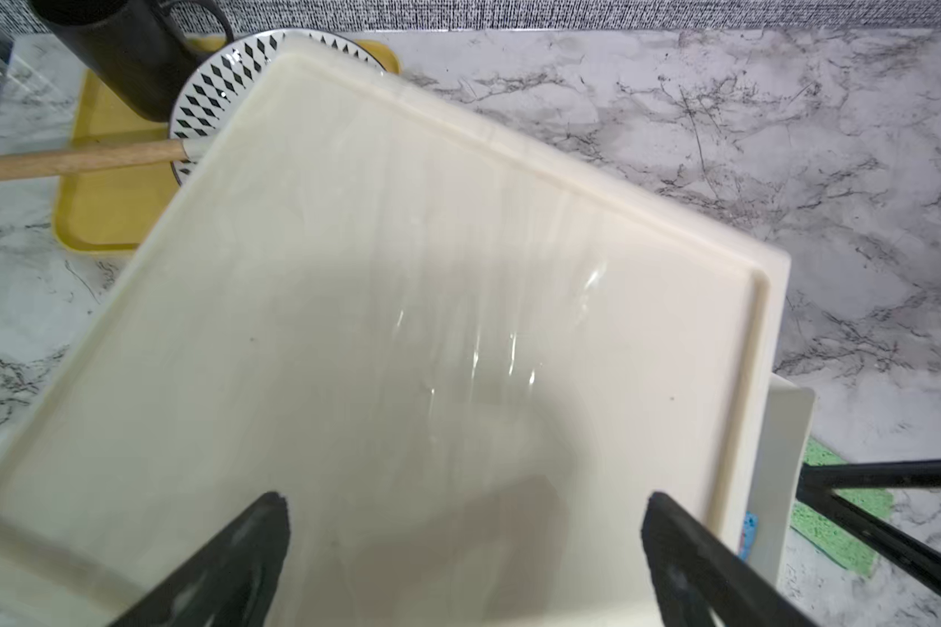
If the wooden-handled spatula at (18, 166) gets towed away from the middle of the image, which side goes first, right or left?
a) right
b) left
b)

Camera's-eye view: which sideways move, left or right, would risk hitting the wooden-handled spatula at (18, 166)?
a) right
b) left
b)

